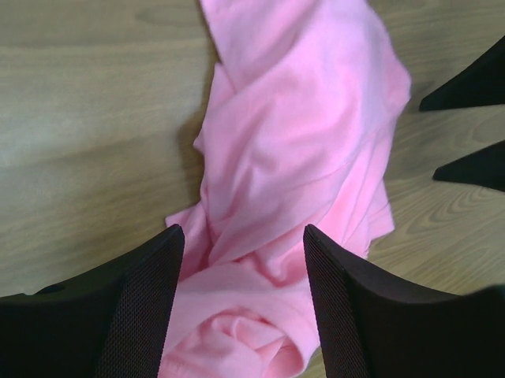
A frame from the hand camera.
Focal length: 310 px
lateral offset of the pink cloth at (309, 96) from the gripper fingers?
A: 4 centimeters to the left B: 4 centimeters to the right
B: 4 centimeters to the right

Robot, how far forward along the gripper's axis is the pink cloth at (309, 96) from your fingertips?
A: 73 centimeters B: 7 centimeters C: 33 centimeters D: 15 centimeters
B: 7 centimeters

